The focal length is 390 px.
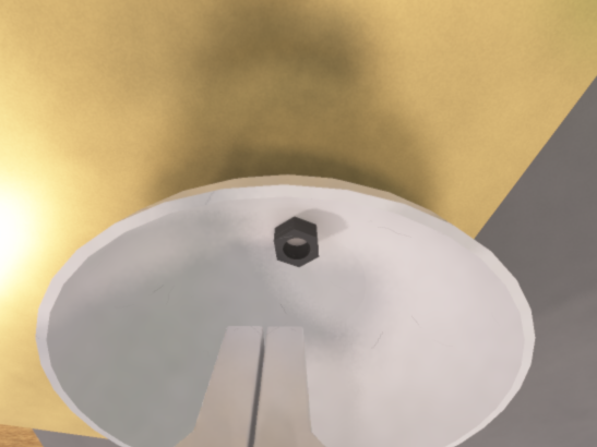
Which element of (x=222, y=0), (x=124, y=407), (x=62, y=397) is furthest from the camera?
(x=124, y=407)

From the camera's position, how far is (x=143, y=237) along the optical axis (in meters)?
0.12

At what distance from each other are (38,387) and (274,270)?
16.6cm

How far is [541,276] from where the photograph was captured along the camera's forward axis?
0.17 m

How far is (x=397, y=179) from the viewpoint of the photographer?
0.472 feet

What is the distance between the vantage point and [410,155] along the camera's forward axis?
138 mm

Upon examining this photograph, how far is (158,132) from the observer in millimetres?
135

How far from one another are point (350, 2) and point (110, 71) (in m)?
0.07

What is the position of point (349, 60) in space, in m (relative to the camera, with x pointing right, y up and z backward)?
(0.016, 0.049, -0.121)

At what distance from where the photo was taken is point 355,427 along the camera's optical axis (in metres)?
0.18

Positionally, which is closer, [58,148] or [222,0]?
[222,0]

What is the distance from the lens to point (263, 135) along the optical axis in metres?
0.14

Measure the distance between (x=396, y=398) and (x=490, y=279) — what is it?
91 millimetres

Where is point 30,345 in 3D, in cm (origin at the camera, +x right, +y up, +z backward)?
(-13.6, -6.2, -20.1)

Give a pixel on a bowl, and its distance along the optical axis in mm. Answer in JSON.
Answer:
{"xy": [359, 306], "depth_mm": 177}

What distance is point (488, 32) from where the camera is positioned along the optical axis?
4.55 inches

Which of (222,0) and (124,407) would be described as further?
(124,407)

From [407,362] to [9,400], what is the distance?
23.0 cm

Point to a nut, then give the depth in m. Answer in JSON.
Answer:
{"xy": [296, 251], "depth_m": 0.152}
